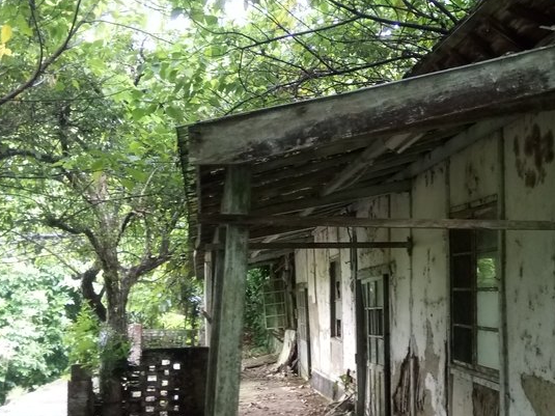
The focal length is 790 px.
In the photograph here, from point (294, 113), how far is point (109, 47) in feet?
30.0

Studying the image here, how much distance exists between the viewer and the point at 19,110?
27.9 feet

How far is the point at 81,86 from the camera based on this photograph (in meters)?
9.95

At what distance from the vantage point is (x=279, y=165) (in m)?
5.32

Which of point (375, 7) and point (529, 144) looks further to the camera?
point (375, 7)

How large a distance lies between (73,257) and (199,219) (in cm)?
1251

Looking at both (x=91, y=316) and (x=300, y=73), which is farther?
(x=91, y=316)

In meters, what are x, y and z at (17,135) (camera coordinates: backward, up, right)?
(-8.88, 0.78, -2.77)

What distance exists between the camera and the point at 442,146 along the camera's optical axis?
7.47 meters

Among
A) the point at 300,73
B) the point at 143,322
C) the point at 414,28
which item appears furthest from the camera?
the point at 143,322

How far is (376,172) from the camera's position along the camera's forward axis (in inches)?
314

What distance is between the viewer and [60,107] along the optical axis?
9.77 m

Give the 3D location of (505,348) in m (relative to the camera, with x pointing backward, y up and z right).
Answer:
(-5.93, -1.07, 1.74)

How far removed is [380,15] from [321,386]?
27.6 feet

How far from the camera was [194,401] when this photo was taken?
36.2ft

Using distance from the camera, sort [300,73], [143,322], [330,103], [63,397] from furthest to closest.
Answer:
[143,322]
[63,397]
[300,73]
[330,103]

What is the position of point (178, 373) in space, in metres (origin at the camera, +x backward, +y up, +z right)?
(-11.09, -2.27, -1.33)

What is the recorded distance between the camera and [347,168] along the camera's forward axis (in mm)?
6156

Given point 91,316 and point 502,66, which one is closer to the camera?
point 502,66

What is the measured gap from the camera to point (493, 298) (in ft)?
21.0

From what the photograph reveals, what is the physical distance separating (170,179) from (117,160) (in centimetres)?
264

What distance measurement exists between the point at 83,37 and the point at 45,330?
19.2 m

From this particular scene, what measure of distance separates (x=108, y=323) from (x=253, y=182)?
9336 millimetres
